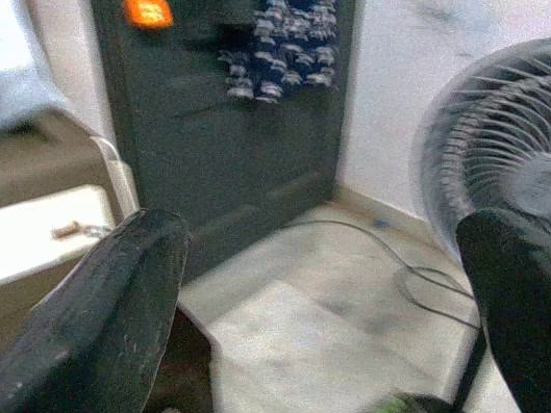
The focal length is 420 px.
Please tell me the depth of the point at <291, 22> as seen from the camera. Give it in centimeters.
Depth: 105.9 cm.
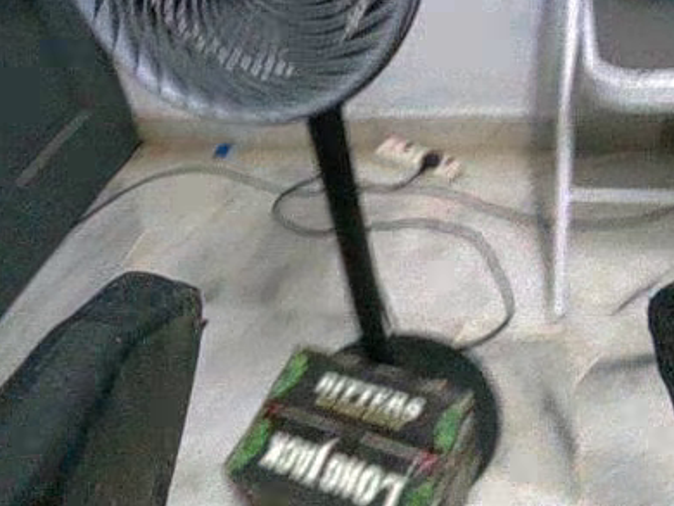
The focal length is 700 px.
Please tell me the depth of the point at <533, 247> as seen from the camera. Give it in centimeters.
Depth: 115.2 cm.
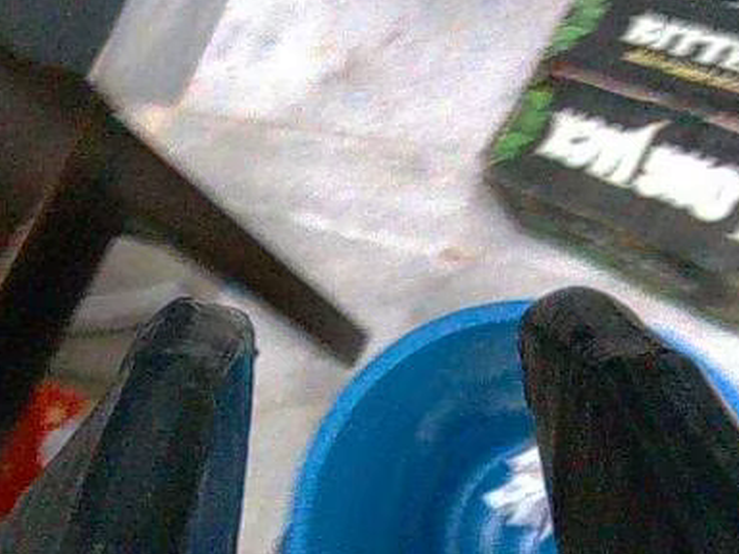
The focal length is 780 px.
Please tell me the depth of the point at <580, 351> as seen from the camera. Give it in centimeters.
Depth: 8.4 cm.
